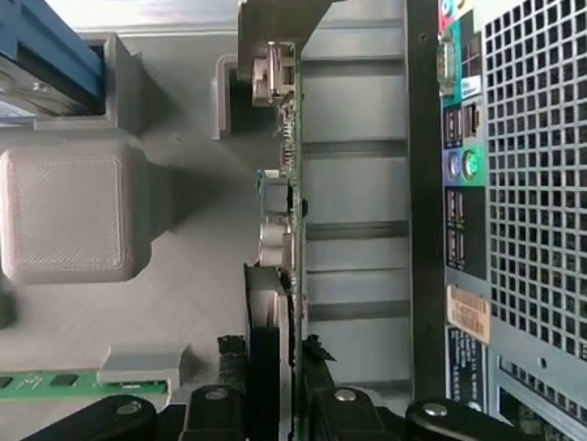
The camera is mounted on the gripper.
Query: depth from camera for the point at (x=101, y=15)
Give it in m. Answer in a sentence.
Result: In this image, the depth of the point at (x=101, y=15) is roughly 0.236 metres.
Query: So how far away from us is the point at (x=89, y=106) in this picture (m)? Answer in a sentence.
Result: The point at (x=89, y=106) is at a depth of 0.190 metres.
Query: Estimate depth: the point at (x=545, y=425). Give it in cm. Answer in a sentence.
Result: The distance from the camera to the point at (x=545, y=425) is 19.5 centimetres.
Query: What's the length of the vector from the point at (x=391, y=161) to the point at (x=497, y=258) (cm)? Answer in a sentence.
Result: The distance separating the point at (x=391, y=161) and the point at (x=497, y=258) is roughly 7.7 centimetres.
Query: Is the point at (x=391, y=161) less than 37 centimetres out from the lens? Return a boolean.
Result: True
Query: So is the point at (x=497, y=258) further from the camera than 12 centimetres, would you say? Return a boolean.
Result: True
